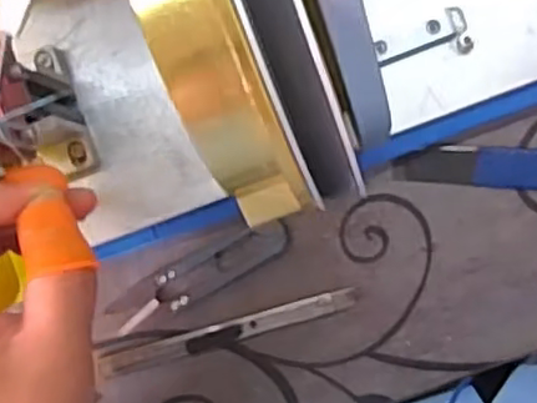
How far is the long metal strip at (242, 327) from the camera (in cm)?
39.3
